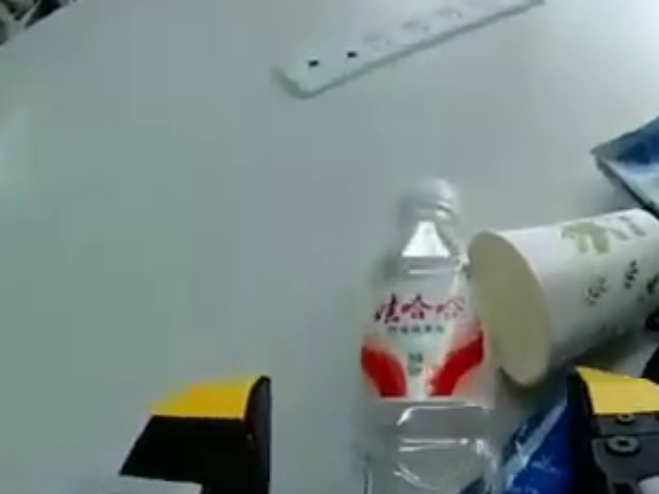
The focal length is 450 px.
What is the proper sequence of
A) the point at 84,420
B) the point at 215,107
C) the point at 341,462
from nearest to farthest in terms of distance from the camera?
the point at 341,462, the point at 84,420, the point at 215,107

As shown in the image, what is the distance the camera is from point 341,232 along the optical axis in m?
0.258

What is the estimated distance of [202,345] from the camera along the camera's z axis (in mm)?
233

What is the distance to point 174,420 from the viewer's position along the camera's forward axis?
93 millimetres

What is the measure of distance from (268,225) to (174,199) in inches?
3.02

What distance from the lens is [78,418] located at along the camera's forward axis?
21.7 cm

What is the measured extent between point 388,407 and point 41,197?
1.090ft

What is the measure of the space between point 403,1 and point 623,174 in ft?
0.984

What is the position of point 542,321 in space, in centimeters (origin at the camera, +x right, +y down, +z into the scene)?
(7.5, 2.9, 14.8)

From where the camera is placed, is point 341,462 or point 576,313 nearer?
point 576,313

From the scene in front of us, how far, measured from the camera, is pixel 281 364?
0.722 feet

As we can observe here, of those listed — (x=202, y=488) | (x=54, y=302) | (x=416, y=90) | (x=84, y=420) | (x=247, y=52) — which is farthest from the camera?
(x=247, y=52)

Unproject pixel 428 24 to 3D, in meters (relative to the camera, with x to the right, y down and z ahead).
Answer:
(0.088, -0.204, 0.373)

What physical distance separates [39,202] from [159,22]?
28.1 cm

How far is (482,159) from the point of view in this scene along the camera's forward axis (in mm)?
271

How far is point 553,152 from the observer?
10.37 inches

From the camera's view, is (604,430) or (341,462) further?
(341,462)

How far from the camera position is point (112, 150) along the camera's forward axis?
1.124 ft

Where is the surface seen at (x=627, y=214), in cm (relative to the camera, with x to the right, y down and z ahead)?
(13.3, -1.1, 17.2)

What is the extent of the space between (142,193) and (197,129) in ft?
0.226

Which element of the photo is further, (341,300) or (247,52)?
(247,52)

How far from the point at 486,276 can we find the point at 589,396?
0.097 m

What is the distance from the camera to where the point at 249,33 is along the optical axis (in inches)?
16.30
